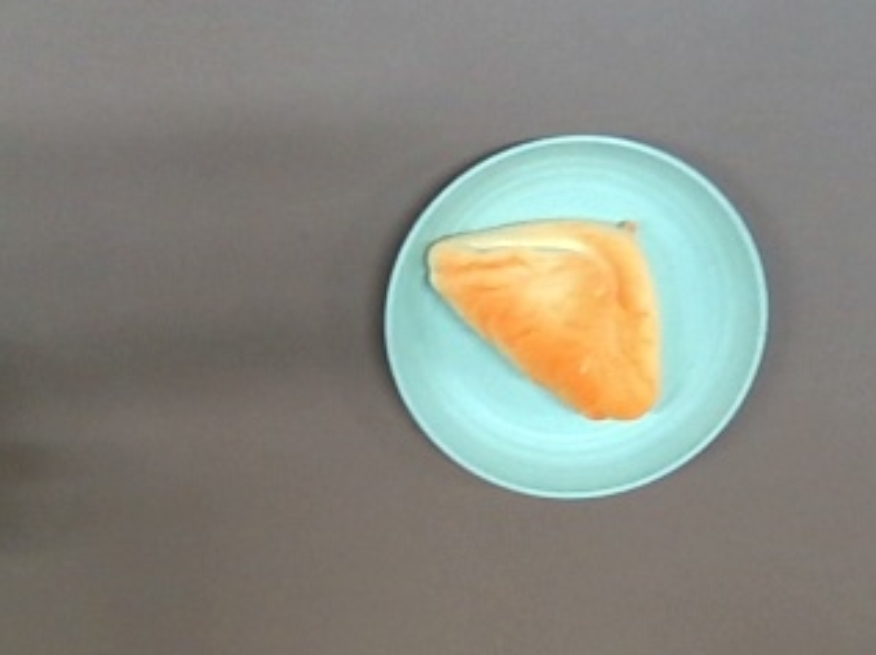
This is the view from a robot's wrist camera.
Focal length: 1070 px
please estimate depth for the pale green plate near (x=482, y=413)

58.4 centimetres

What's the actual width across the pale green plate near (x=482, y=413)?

20.2 centimetres

